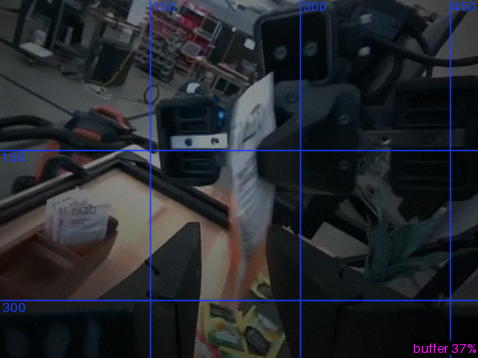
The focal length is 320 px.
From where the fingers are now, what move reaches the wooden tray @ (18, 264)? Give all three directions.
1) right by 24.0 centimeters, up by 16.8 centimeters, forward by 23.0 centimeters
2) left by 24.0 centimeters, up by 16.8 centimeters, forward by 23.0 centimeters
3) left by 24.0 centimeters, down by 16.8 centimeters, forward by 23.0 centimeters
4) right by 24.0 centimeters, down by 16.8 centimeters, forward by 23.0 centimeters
3)
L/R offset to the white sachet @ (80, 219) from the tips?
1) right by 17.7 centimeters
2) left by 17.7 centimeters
2)
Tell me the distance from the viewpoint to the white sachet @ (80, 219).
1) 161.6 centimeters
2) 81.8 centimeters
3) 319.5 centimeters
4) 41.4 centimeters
4)
